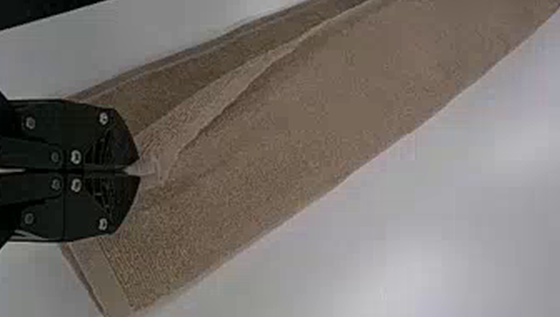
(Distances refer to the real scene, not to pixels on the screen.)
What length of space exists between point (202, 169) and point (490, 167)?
394 millimetres

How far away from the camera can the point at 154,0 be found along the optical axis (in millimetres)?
294

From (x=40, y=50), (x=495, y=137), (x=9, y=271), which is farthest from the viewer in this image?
(x=495, y=137)

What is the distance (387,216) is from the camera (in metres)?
0.381

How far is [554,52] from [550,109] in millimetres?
112

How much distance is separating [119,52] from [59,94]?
55 millimetres

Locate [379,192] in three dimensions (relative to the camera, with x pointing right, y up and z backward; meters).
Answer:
(0.102, -0.036, -0.381)

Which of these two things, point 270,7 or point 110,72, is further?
point 270,7

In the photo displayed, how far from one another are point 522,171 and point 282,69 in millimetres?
398

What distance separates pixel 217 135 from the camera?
298mm

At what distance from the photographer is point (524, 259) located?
1.608 ft

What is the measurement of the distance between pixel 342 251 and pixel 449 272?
0.154m

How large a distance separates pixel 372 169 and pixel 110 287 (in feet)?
0.877

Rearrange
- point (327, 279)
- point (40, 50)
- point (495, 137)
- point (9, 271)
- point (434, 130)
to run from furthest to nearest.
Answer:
point (495, 137)
point (434, 130)
point (327, 279)
point (40, 50)
point (9, 271)

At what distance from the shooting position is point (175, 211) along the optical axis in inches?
10.67

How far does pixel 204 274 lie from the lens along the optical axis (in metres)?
0.273

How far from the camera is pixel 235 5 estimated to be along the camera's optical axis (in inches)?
13.14

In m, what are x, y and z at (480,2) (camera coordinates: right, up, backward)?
(0.285, 0.222, -0.534)

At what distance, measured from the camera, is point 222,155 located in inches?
11.72

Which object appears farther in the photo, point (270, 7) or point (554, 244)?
point (554, 244)

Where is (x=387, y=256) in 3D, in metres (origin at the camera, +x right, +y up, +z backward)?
(0.109, -0.100, -0.372)

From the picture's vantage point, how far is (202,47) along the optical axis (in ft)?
1.013

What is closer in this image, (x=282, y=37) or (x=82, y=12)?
(x=82, y=12)
